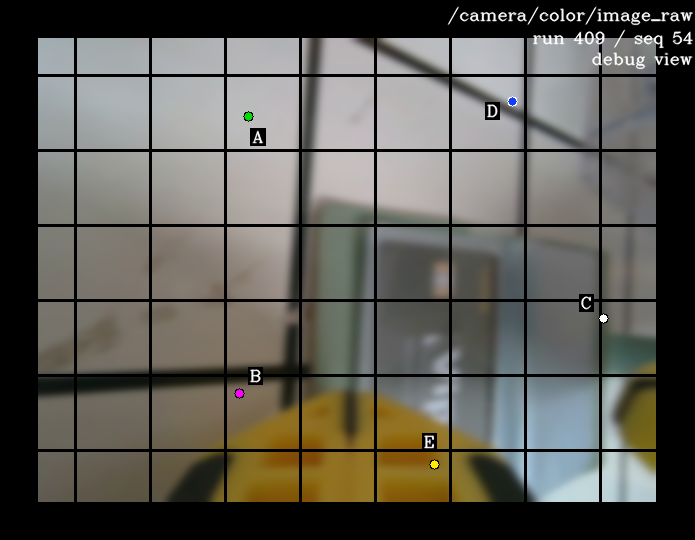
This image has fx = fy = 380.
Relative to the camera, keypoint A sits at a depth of 10 centimeters.
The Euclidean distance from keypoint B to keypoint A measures 7 centimeters.
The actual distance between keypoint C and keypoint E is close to 16 centimeters.
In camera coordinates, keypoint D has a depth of 15 centimeters.
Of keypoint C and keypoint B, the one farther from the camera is keypoint C.
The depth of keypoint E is 7 centimeters.
